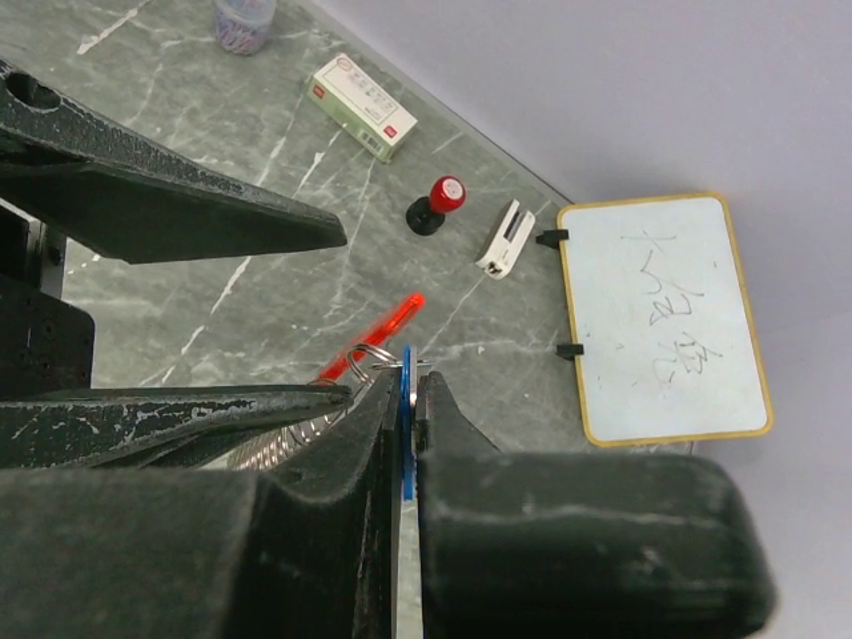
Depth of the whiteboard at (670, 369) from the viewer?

23.9 in, roughly.

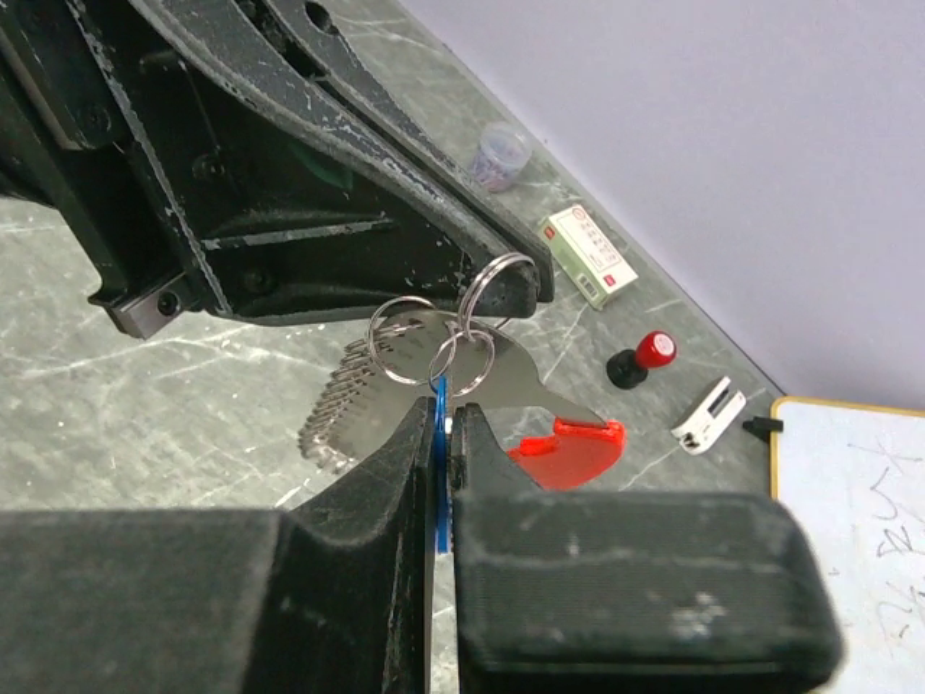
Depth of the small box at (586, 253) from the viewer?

24.7 in, roughly.

